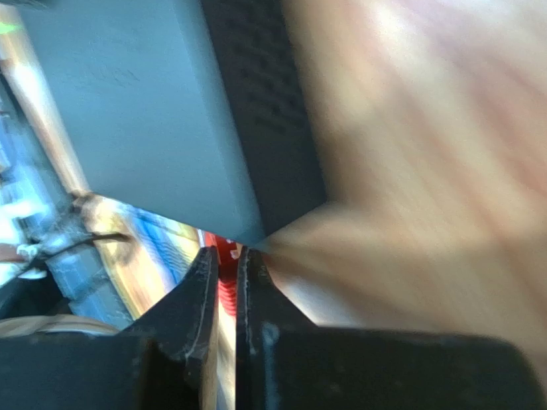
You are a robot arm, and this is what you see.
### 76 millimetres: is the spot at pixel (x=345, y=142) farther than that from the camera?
Yep

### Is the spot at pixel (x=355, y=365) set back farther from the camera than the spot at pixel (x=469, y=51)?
Nope

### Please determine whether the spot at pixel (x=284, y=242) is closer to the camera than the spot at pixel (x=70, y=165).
Yep

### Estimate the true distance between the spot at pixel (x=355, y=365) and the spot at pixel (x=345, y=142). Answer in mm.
71

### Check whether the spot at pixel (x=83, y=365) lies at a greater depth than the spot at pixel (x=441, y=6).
Nope

